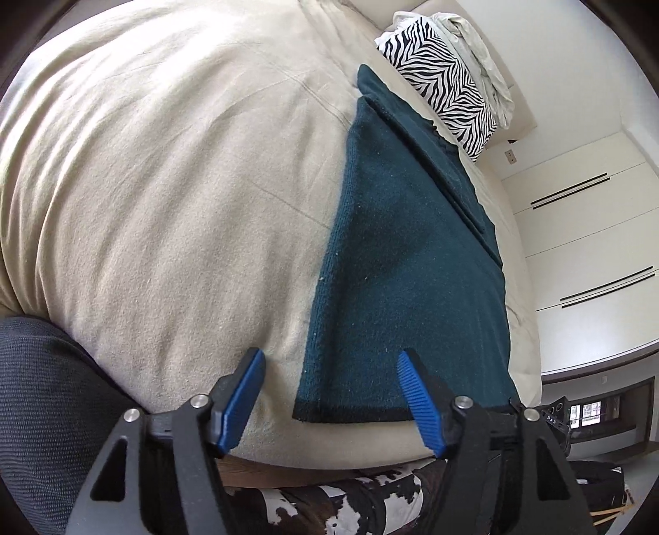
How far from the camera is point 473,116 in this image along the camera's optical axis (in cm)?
65.7

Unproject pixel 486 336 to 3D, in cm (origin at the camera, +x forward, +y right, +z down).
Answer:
(29.6, 21.5, 7.0)

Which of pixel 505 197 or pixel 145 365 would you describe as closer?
pixel 145 365

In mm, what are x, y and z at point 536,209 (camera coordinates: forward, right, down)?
(1551, 1749, -646)

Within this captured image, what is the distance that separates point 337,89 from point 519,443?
1.047ft

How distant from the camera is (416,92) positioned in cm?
55.8

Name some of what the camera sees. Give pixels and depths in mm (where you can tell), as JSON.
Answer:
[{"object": "dark green garment", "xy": [403, 268], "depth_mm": 198}, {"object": "pale greyish sheet", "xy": [482, 58]}, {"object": "beige bed", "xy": [164, 185], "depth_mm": 94}]

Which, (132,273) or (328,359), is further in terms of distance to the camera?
(328,359)

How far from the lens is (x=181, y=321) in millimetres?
91

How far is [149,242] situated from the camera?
0.09 metres

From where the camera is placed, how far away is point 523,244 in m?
1.60

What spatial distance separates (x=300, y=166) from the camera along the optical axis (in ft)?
0.50

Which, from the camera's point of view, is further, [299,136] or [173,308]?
[299,136]

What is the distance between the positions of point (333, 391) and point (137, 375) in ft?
0.31

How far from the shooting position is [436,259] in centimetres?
24.4

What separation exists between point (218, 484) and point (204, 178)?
0.416 ft

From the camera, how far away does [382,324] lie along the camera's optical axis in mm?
162

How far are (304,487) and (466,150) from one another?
102.3 cm
